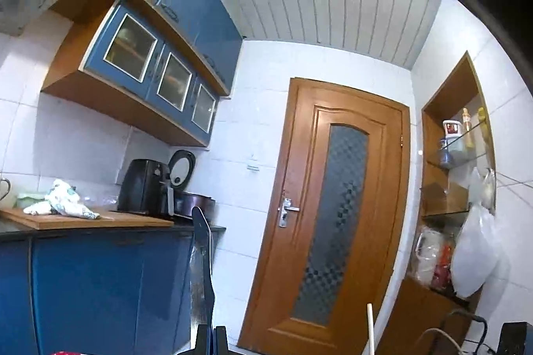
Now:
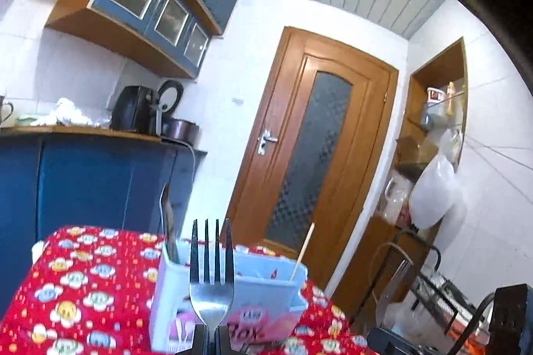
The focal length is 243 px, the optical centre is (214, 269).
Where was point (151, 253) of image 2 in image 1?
out of view
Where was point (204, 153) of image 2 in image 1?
[223, 230]
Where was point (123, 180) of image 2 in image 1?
[133, 272]
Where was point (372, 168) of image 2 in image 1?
[398, 224]
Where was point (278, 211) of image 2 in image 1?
[305, 286]
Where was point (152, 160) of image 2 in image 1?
[166, 246]
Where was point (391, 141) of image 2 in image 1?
[413, 190]
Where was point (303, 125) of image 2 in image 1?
[323, 189]
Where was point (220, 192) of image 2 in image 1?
[242, 270]
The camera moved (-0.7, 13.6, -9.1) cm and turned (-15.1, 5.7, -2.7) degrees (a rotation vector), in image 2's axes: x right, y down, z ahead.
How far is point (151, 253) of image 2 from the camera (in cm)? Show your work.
In image 1: out of view, so can't triangulate
Depth: about 45.4 cm
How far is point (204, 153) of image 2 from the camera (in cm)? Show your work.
In image 1: (223, 230)
Lens distortion: too large to triangulate
Depth: about 153.6 cm
